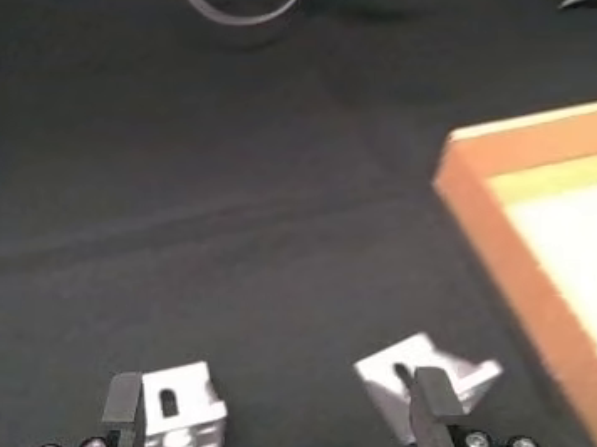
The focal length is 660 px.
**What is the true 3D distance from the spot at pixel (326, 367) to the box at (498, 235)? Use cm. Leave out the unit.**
10.6

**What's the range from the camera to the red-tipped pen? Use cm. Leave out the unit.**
Red-tipped pen not visible.

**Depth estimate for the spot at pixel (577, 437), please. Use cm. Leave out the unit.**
29.9

